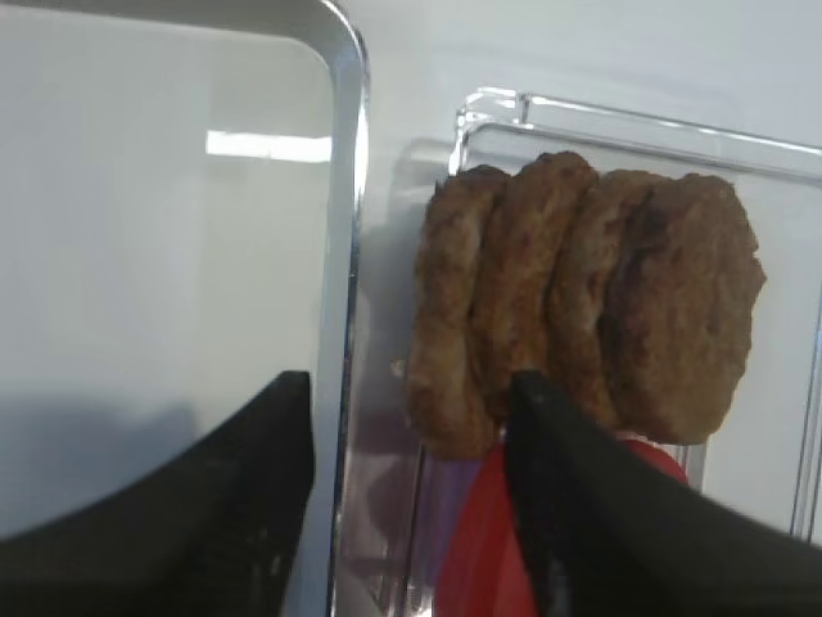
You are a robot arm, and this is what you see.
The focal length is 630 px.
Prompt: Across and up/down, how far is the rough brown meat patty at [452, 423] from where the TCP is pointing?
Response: right by 10 mm / down by 23 mm

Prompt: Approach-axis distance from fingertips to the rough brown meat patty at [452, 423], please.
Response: 32 mm

